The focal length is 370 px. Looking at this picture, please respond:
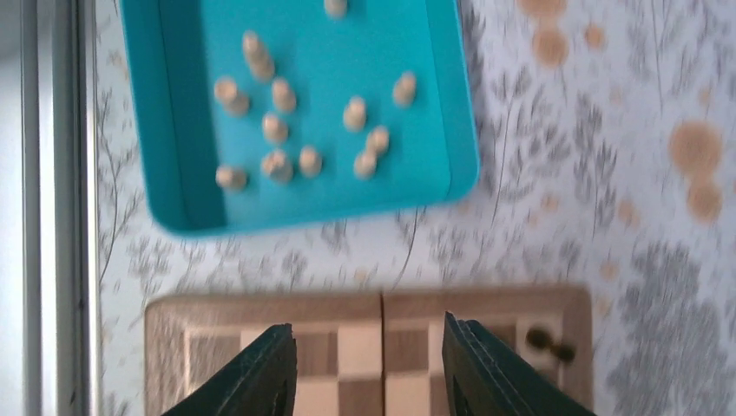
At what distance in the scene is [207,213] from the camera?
24.9 centimetres

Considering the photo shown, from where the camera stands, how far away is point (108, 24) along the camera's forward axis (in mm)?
247

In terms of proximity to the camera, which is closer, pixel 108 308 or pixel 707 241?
pixel 108 308

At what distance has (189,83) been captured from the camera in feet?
0.820

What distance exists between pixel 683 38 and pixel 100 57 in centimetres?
43.3

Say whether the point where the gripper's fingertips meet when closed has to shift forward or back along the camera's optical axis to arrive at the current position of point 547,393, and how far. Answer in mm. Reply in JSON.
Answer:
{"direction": "back", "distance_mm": 37}

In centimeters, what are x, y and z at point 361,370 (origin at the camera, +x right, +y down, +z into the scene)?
(-0.5, 10.0, 23.3)

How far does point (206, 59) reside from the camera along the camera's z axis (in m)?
0.252

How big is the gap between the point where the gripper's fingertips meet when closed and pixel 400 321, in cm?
14.7

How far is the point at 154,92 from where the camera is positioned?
0.221m

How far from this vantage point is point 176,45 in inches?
9.83

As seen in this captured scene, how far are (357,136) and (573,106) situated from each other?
0.167 m

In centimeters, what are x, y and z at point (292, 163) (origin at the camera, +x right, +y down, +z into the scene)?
(-5.3, -3.3, 25.6)

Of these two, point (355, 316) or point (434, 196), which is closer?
point (355, 316)

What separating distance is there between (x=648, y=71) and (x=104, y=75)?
399 millimetres

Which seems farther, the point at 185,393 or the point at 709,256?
the point at 709,256

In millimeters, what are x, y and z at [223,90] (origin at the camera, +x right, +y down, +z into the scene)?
(-88, -73, 223)

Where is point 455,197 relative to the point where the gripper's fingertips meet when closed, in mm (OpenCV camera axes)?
(51, -43, 137)

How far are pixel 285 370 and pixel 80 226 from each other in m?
0.239

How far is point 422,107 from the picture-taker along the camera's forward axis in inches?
10.48

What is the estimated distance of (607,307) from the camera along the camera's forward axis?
279 mm

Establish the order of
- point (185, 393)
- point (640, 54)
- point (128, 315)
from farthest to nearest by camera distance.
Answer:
point (640, 54), point (128, 315), point (185, 393)

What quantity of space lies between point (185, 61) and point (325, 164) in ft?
0.384

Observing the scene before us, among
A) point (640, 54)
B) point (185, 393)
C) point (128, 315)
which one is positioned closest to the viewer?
point (185, 393)

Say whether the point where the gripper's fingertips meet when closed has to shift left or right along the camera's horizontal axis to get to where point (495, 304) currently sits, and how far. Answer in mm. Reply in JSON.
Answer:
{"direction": "right", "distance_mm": 81}

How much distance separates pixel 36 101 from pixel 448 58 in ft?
0.879

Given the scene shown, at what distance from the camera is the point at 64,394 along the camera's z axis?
240mm
